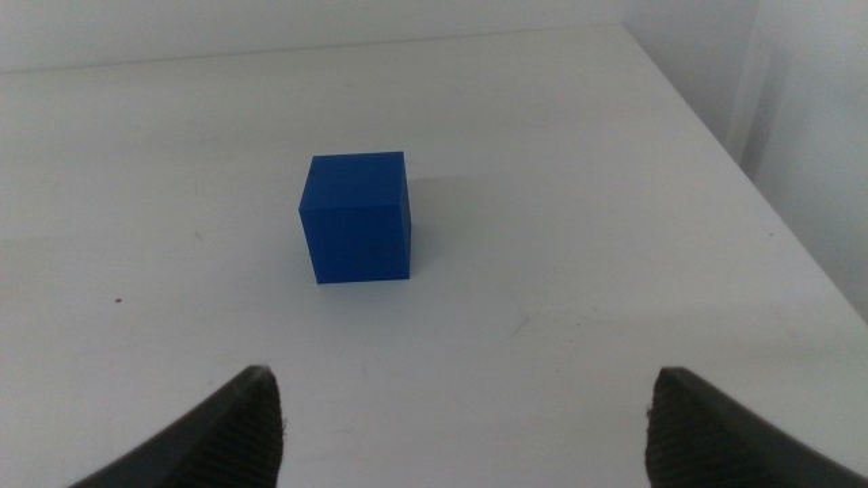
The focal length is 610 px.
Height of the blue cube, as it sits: 52 mm
